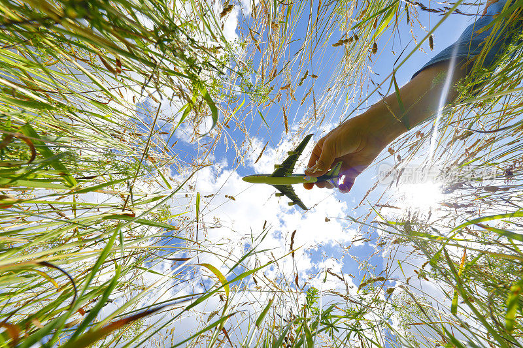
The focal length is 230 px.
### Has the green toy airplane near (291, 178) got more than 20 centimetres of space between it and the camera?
yes

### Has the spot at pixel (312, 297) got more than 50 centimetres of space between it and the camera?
no

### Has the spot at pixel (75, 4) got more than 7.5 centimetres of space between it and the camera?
yes

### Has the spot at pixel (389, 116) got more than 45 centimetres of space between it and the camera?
no

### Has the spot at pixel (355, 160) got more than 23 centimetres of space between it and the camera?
yes

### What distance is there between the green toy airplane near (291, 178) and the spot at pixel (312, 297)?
about 15.4 centimetres

